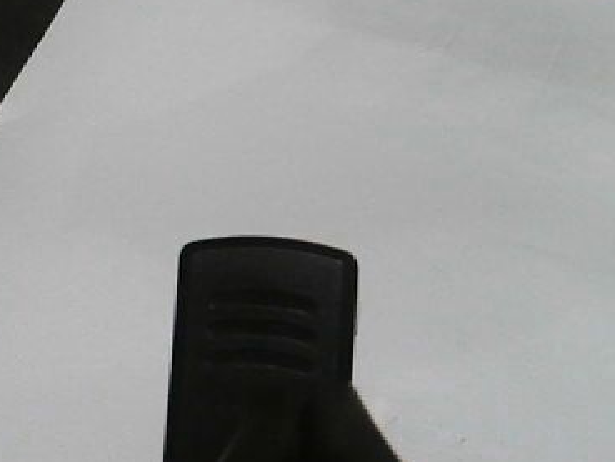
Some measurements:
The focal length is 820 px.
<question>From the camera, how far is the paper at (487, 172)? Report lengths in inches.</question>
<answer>10 in</answer>
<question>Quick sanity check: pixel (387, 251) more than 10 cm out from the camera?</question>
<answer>Yes</answer>
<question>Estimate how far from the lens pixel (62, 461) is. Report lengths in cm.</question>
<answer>22 cm</answer>
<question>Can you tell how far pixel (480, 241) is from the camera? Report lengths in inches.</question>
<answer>9 in</answer>
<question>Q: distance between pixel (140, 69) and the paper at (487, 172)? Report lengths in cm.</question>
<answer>12 cm</answer>
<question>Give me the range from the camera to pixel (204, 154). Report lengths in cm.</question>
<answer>26 cm</answer>
